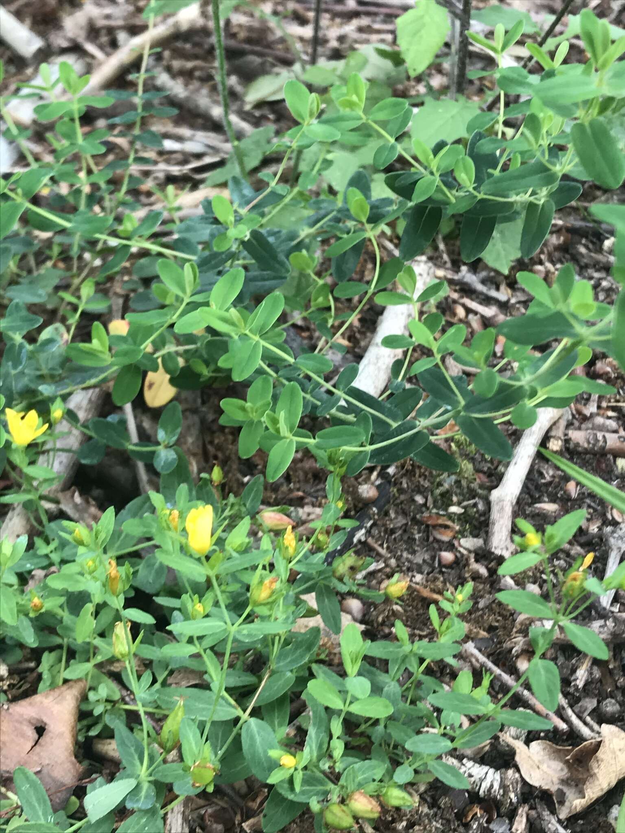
**Question:** In this picture, how far from the camera is the fallen stick @ (516,483) in cm? Roughly is fine.
**Answer:** 45

**Question:** How far away from the viewer does the broad green leaf @ (258,747) sit in cm? Roughly is fine.
**Answer:** 33

**Question:** How do the yellow flower @ (200,529) and the point at (120,480) compare, which is closer to the camera?
**Answer:** yellow flower @ (200,529)

**Question:** So which is further, the point at (550,324) or the point at (488,526)?
**Answer:** point at (488,526)

**Question:** What's the 3D distance the fallen stick @ (516,483) to the flower bud @ (171,728) in cm? Roughly is fine.
**Answer:** 21

